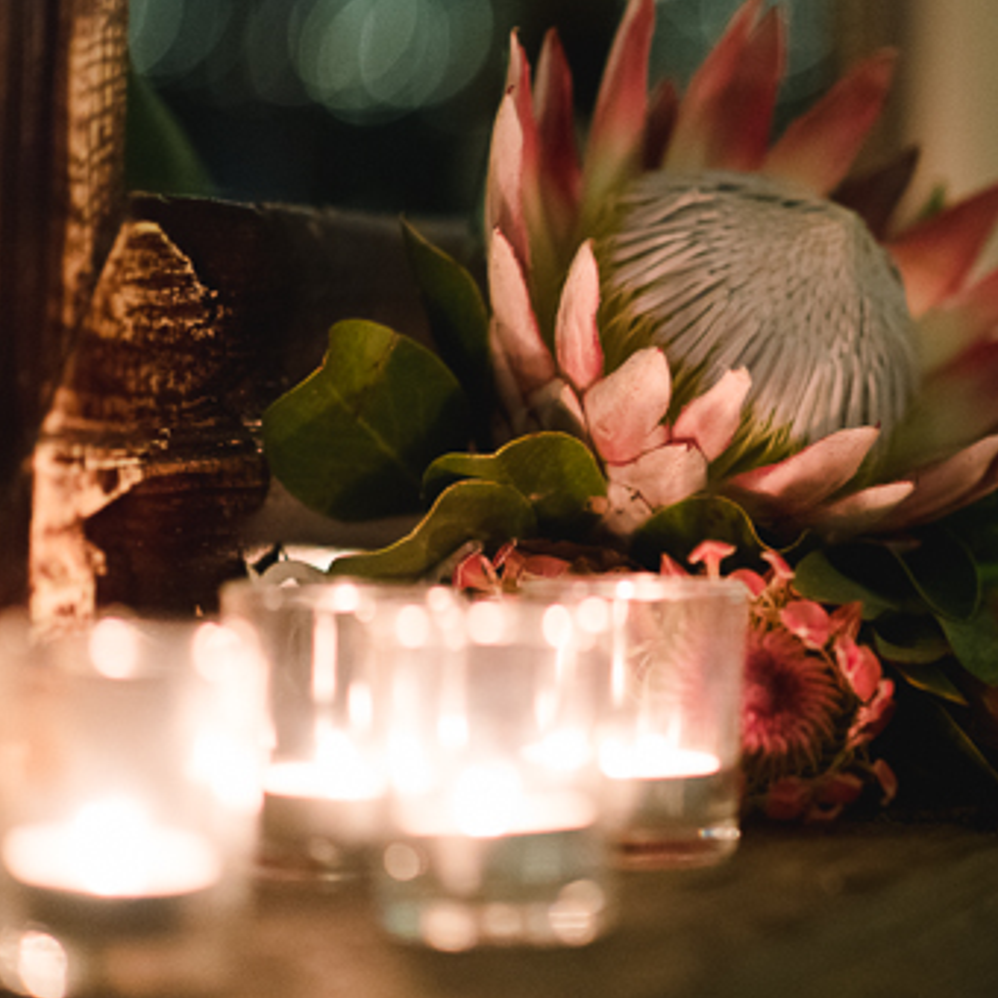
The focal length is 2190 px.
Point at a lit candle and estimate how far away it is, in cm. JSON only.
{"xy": [110, 855], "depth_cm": 41.2}
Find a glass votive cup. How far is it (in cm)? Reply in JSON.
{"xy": [118, 808], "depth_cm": 41.2}
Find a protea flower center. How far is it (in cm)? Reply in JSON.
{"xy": [761, 303], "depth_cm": 53.6}
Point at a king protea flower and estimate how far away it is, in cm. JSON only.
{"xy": [752, 294], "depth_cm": 53.6}
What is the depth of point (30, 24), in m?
0.530
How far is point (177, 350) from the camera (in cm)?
54.8
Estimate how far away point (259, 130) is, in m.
0.690
